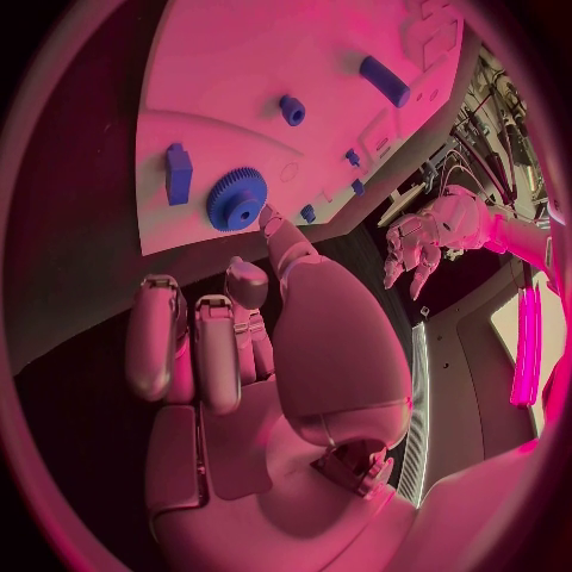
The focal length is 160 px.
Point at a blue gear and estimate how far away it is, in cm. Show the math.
Location: (237, 199)
Opposite edges: (212, 225), (261, 175)
Size in pixels = √((261 - 212)² + (225 - 175)²) = 70 px
True size ≈ 5.7 cm
Depth = focal length · true size / size in pixels = 160 · 5.7 / 70 = 13.0 cm
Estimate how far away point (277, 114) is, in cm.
8.2
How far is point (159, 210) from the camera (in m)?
0.099
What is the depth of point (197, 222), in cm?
13.8
